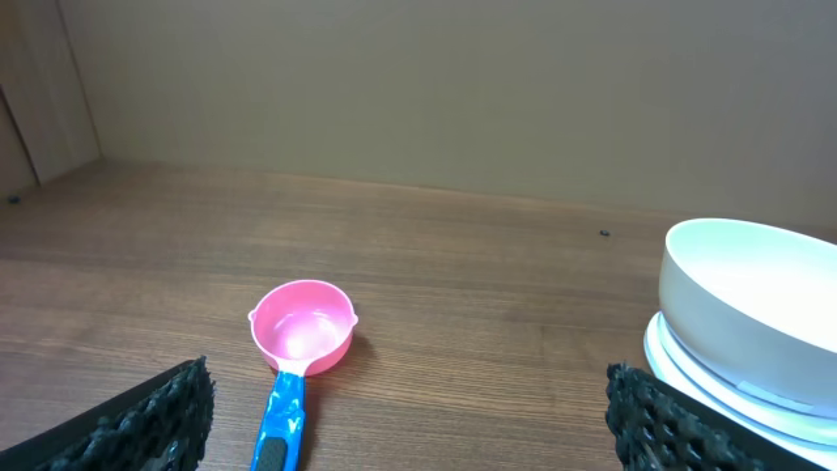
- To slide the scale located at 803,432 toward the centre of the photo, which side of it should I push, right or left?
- Right
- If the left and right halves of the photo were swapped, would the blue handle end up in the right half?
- Yes
